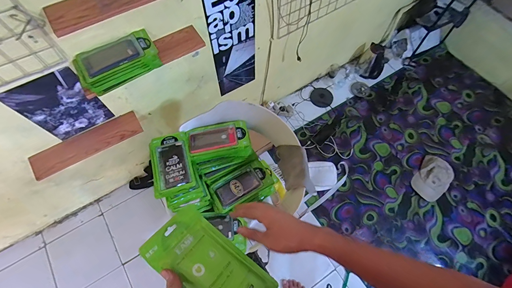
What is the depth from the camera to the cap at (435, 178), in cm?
149.2
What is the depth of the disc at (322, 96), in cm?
175.0
